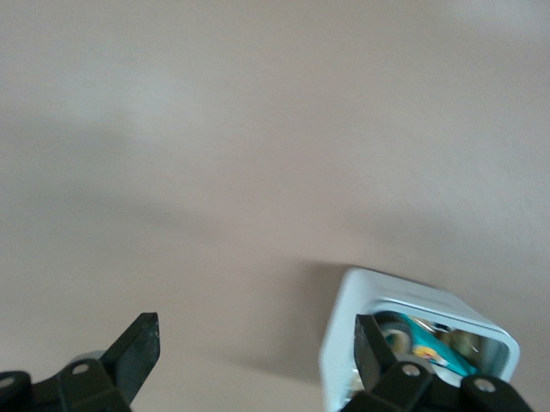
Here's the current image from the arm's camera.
[request] What is the depth value of the bin at pixel [412, 343]?
[reply] ~12.5 inches
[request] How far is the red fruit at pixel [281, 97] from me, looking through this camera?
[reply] There isn't a red fruit in this view.
